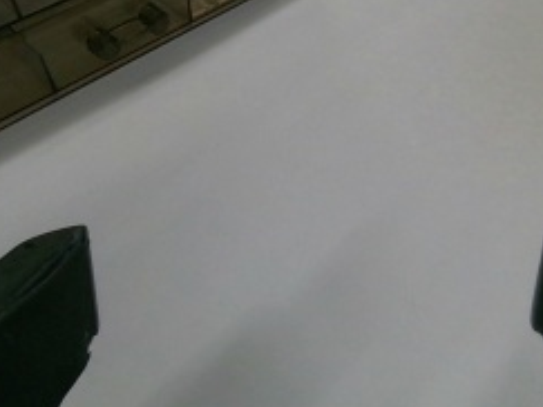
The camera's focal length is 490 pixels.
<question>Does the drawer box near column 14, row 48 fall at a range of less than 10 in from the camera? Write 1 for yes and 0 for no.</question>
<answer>1</answer>
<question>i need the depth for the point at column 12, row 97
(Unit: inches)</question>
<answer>The point at column 12, row 97 sits about 7.5 in away.</answer>
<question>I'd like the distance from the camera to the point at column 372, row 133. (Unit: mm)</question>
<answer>Somewhere near 201 mm.</answer>
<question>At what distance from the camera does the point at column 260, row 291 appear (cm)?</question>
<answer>About 15.8 cm.</answer>
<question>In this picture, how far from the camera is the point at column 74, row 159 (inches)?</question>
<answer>I'd estimate 7.4 in.</answer>
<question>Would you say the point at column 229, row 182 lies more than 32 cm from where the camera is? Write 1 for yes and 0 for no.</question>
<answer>0</answer>
